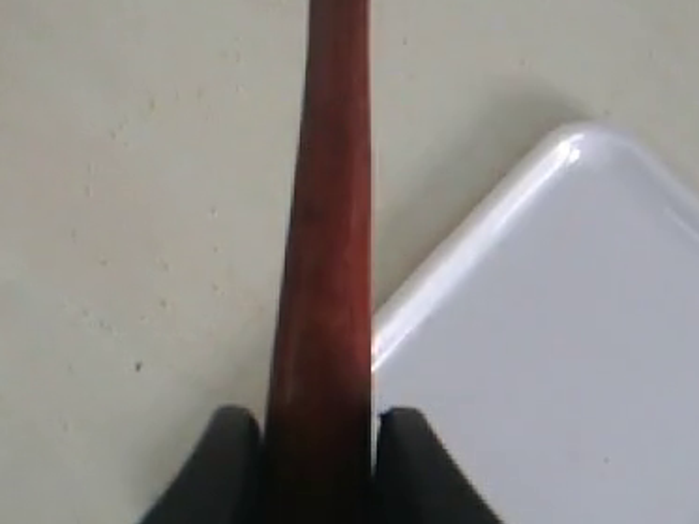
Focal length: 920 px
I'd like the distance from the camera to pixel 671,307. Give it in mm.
421 millimetres.
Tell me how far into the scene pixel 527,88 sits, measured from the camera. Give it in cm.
43 centimetres.
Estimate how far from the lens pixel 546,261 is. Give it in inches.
16 inches.
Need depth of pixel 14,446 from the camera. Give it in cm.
35 centimetres.
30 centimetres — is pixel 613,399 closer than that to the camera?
No.
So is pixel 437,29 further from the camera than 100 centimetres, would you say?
No.
